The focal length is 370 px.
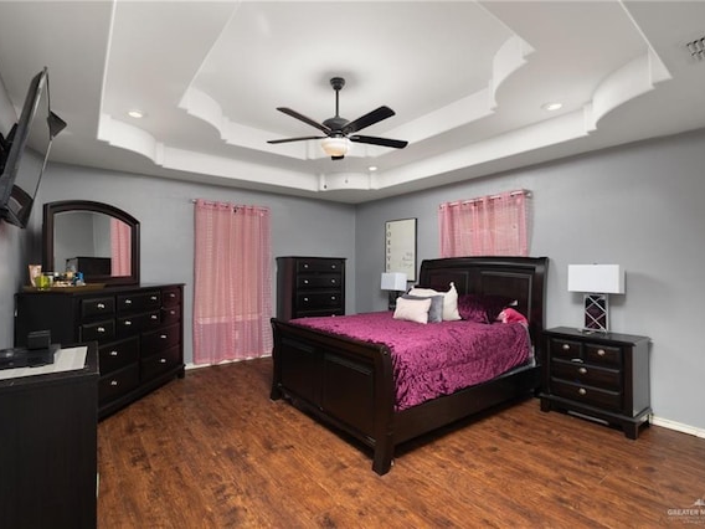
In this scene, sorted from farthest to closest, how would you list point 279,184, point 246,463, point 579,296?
point 279,184 → point 579,296 → point 246,463

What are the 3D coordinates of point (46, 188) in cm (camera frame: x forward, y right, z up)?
(371, -313, 78)

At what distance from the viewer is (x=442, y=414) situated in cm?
277

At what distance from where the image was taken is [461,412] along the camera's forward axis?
292cm

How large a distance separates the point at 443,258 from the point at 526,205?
1.17m

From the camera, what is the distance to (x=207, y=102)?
3283 millimetres

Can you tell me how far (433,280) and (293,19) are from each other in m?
3.38

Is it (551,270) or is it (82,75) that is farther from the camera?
(551,270)

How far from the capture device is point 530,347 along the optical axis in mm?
3762

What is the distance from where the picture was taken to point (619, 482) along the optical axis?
2.28 m

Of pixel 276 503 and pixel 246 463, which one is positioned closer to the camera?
pixel 276 503

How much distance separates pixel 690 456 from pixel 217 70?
435cm

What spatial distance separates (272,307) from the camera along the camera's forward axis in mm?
5349

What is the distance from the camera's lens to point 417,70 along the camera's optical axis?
113 inches

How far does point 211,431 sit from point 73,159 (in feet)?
9.96

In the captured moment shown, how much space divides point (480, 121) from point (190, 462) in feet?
11.3

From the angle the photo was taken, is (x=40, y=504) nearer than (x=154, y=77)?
Yes

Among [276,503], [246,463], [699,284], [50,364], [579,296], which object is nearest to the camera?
[50,364]

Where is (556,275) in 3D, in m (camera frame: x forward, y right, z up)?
(3.83, 2.06, -0.11)

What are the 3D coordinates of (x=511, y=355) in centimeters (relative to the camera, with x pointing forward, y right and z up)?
(346, 145, -83)

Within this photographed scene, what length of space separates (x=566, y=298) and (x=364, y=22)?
310 cm

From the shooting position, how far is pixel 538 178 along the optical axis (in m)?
4.00

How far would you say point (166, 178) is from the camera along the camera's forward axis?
4.47 meters
